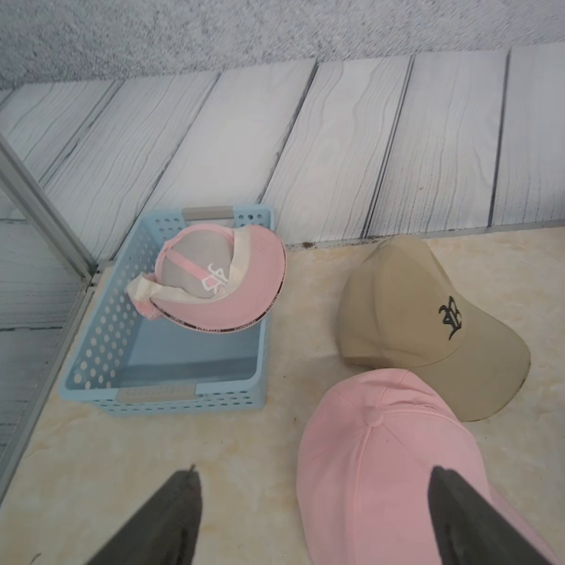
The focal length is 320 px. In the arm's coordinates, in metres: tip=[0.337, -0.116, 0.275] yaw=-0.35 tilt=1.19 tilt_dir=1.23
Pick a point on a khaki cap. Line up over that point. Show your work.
Khaki cap: at (429, 318)
Spot straight below the gripper: (310, 558)
Gap right in the image ~ 0.137 m
Gap up in the image ~ 0.196 m
Image right, in the arm's axes = (cos(yaw), sin(yaw)) = (cos(-0.35), sin(-0.35)) = (0.939, -0.343)
Image up, in the arm's axes = (-sin(yaw), cos(yaw)) = (0.343, 0.939)
Move = gap right * image right + gap up * image up = 0.137 * (0.939, -0.343) + 0.196 * (0.343, 0.939) = (0.196, 0.137) m
Goal = tip + move = (0.337, -0.116) + (0.196, 0.137) = (0.533, 0.021) m
Distance to move = sqrt(0.196**2 + 0.137**2) = 0.239 m
Already lined up (within 0.02 m)? 0.239 >= 0.02, so no
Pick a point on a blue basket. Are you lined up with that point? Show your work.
Blue basket: at (160, 391)
Spot straight below the gripper: (310, 558)
Gap right in the image ~ -0.153 m
Gap up in the image ~ 0.125 m
Image right, in the arm's axes = (cos(yaw), sin(yaw)) = (cos(-0.35), sin(-0.35)) = (0.939, -0.343)
Image up, in the arm's axes = (-sin(yaw), cos(yaw)) = (0.343, 0.939)
Move = gap right * image right + gap up * image up = -0.153 * (0.939, -0.343) + 0.125 * (0.343, 0.939) = (-0.101, 0.170) m
Goal = tip + move = (0.337, -0.116) + (-0.101, 0.170) = (0.236, 0.054) m
Distance to move = sqrt((-0.101)**2 + 0.170**2) = 0.198 m
Lined up (within 0.02 m)? 0.198 >= 0.02, so no
